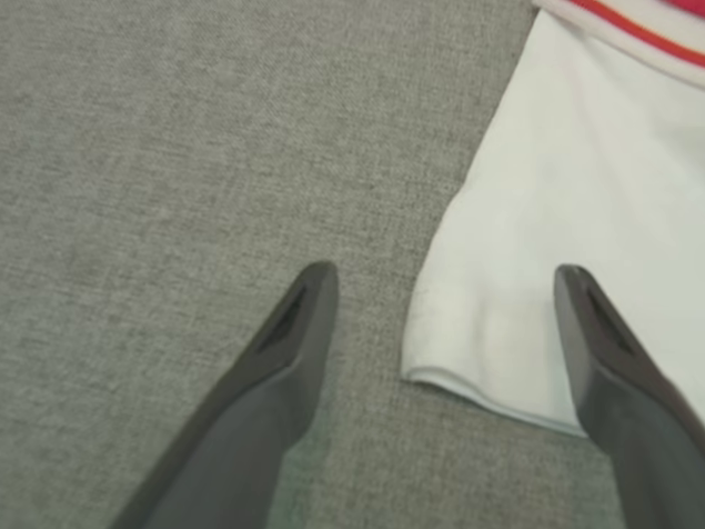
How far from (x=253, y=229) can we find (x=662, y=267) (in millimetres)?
92

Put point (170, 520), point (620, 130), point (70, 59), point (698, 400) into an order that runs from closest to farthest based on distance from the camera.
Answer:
point (170, 520)
point (698, 400)
point (620, 130)
point (70, 59)

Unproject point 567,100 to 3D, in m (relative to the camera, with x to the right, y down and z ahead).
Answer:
(0.057, -0.043, 0.135)

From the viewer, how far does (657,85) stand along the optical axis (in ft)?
0.442

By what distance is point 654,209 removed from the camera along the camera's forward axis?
119 millimetres

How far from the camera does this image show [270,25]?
0.157 meters

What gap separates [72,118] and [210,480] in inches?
4.28

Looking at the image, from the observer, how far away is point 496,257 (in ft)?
0.382

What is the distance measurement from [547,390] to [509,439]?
0.012 metres

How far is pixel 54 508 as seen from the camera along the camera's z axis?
0.331ft

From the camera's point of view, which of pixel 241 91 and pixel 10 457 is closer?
pixel 10 457

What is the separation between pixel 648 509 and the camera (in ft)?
0.211

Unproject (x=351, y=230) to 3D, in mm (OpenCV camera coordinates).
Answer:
(0, -8, 123)

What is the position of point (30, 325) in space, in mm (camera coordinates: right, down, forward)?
(-63, 12, 116)

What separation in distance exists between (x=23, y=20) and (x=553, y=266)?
0.159 meters

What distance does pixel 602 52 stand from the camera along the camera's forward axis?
14.3cm

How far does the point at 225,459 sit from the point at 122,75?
4.56 inches

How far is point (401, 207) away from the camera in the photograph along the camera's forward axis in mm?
125

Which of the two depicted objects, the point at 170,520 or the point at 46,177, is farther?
the point at 46,177

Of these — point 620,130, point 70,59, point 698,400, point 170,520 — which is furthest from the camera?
point 70,59

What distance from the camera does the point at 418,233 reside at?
12.2 cm

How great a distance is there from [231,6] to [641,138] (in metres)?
0.121

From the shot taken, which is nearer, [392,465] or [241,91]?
[392,465]
